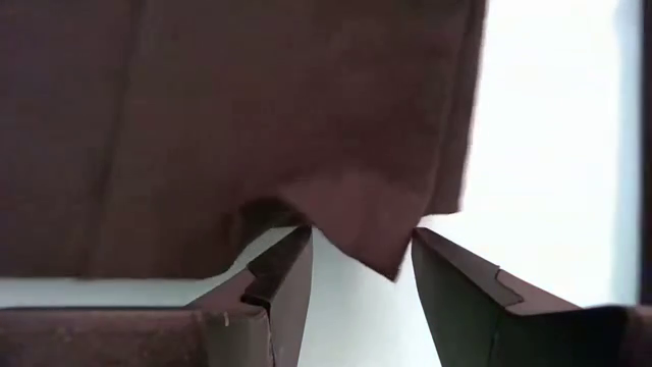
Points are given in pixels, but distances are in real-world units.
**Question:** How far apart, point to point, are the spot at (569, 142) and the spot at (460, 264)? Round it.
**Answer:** Close to 21 centimetres.

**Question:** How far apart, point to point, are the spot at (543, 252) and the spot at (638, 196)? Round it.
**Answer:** Close to 9 centimetres.

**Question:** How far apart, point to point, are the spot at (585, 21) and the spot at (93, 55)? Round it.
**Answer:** Close to 33 centimetres.

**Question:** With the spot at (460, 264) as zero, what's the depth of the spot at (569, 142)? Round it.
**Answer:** Close to 15 centimetres.

